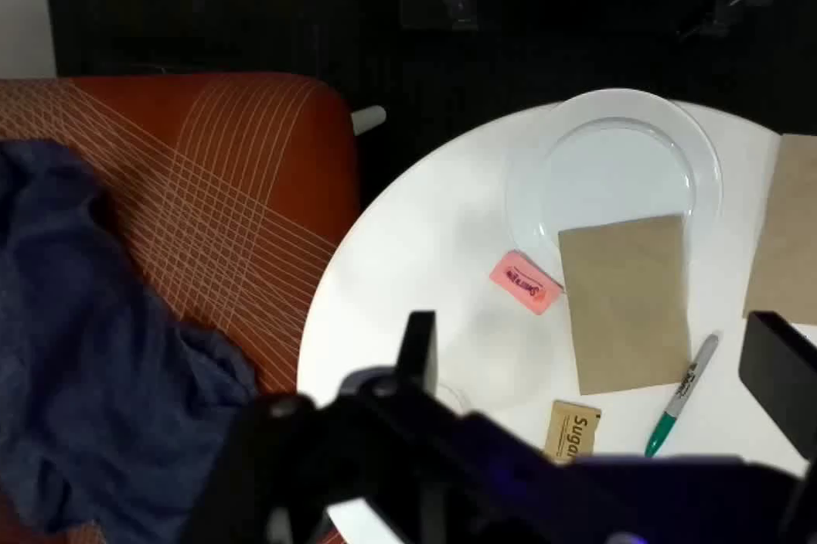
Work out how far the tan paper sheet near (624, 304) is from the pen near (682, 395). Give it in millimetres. 105 millimetres
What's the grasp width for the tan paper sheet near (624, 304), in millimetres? 104 millimetres
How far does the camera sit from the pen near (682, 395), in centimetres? 53.1 centimetres
